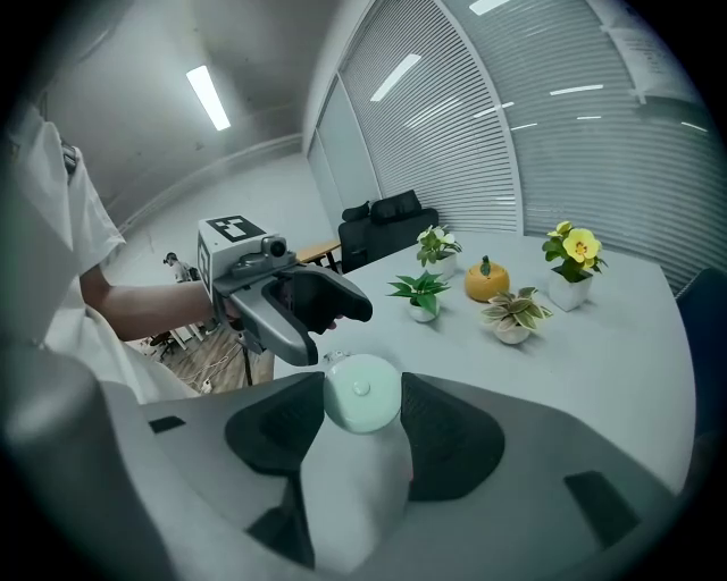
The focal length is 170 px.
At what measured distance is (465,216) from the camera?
0.812 metres

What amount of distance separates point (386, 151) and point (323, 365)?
4.741 feet

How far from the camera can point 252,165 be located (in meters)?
2.648

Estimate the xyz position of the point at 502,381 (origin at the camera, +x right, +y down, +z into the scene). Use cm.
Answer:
(18.7, 12.3, 17.5)

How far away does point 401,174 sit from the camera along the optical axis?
108.4 centimetres

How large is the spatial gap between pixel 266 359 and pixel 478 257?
1.916 meters

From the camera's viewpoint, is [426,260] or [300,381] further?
[426,260]

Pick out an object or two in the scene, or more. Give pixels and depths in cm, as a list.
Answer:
- tape measure (360,394): 9.4 cm

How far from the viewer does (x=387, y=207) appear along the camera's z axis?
1091 millimetres

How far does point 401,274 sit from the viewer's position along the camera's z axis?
23.12 inches

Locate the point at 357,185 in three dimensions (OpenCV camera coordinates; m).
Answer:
(-0.060, -1.173, 1.746)

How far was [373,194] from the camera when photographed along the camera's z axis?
61.20 inches

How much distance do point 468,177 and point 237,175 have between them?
3989 millimetres

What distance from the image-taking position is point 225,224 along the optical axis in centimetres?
15.3

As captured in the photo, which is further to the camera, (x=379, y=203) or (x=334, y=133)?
(x=334, y=133)

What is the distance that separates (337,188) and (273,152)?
202.3 centimetres

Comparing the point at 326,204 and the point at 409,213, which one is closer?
the point at 409,213

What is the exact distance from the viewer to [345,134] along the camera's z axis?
4.617 feet
